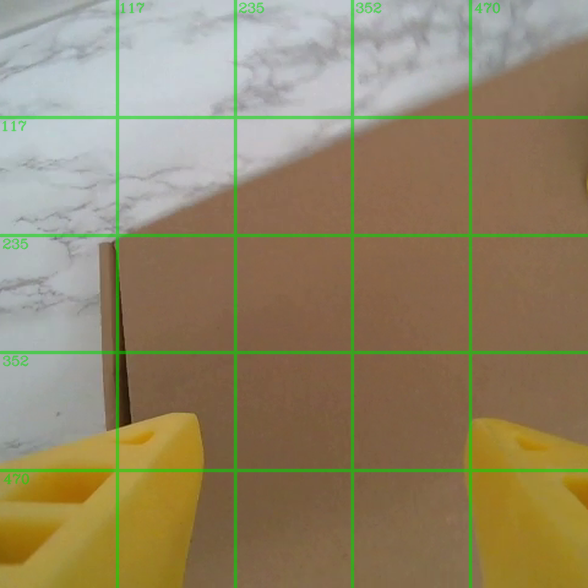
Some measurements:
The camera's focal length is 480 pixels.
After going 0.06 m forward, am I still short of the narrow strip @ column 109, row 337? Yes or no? Yes
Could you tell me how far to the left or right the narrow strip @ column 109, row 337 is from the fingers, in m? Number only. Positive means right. -0.115
